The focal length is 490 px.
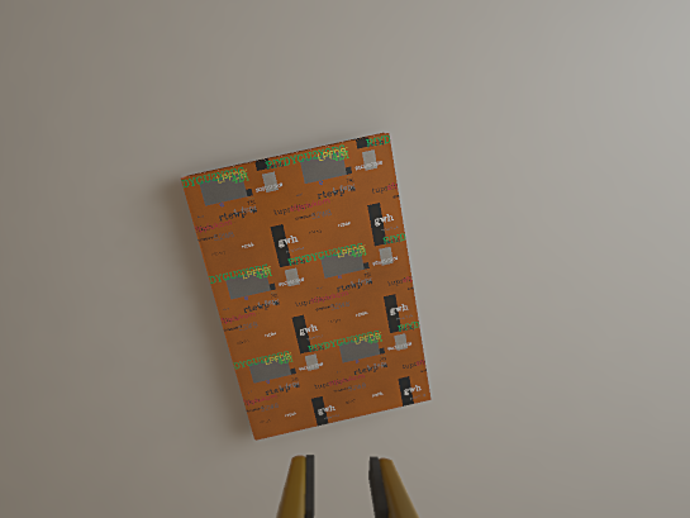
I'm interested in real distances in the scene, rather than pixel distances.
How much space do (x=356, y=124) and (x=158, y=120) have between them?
11.9 centimetres

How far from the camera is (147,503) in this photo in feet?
1.159

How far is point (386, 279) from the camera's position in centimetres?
32.0

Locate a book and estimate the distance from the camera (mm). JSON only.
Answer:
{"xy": [313, 283], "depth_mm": 313}

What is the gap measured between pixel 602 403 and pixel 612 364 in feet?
0.107

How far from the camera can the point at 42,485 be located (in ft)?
1.107

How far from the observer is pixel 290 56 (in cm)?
28.9

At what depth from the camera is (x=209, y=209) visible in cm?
29.1

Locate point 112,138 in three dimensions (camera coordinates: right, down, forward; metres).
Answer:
(-0.139, -0.072, 0.285)

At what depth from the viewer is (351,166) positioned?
29.8 centimetres

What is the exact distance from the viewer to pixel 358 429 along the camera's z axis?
1.190 ft

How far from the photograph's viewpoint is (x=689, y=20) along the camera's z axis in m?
0.320

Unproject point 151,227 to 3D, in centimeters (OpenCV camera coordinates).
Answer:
(-12.2, -2.0, 30.2)
